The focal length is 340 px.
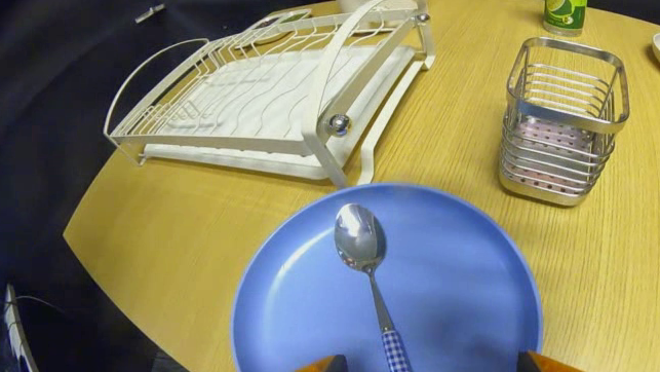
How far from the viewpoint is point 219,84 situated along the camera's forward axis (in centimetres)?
53.1

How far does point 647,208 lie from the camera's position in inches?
6.30

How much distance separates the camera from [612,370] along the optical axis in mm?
108

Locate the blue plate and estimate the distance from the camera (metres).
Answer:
(467, 298), 0.172 metres

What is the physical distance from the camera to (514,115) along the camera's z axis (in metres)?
0.16

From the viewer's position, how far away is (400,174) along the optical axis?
0.27m

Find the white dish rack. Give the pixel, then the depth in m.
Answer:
(262, 103), 0.419 m

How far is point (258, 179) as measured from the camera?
0.33 meters

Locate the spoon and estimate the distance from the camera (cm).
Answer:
(381, 308), 18.8 cm

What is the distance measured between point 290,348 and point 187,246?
17.4 centimetres

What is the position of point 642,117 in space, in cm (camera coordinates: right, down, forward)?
(28.6, -9.3, 21.5)

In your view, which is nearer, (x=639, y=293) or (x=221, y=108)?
(x=639, y=293)

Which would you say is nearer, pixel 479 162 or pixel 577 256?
pixel 577 256

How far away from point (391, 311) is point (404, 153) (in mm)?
154

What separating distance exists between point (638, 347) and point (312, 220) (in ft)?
0.76

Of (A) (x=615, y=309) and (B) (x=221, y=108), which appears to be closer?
(A) (x=615, y=309)

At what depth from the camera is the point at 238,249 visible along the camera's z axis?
279mm

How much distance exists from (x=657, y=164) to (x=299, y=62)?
45.8cm

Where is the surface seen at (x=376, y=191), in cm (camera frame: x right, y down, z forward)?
(3.0, 0.4, 21.9)

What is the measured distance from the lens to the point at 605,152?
141 millimetres

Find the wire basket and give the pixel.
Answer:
(563, 118)
